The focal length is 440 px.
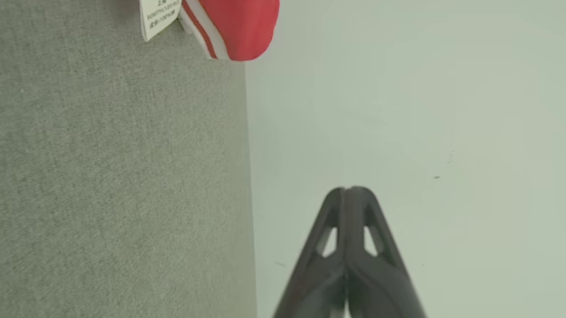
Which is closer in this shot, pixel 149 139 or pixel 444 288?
pixel 149 139

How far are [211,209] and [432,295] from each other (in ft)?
1.73

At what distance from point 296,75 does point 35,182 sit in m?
0.47

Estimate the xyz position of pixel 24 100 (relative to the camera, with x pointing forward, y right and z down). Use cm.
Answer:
(15.2, -8.4, -1.9)

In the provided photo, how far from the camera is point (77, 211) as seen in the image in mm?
180

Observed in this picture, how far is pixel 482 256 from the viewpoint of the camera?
653mm

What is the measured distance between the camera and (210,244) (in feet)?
1.01

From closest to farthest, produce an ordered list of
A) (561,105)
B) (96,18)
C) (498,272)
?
1. (96,18)
2. (561,105)
3. (498,272)

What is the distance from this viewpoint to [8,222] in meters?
0.15

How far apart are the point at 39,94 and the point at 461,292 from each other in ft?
2.27

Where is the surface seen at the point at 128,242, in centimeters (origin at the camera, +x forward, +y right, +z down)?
(21.3, -7.2, 3.9)

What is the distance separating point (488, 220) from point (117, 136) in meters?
0.58

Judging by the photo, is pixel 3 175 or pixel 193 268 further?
pixel 193 268

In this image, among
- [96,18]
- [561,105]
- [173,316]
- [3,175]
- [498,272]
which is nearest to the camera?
[3,175]

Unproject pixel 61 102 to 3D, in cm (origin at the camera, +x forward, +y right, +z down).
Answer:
(16.8, -8.0, -2.1)

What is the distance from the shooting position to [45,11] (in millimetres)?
157

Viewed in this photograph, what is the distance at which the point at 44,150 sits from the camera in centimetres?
16.2

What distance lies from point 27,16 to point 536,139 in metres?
0.60

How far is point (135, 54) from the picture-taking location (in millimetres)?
209

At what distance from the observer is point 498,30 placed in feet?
1.71

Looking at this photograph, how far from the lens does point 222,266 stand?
33.4 cm

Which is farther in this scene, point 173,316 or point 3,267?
point 173,316

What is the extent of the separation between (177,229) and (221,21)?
11.9 centimetres
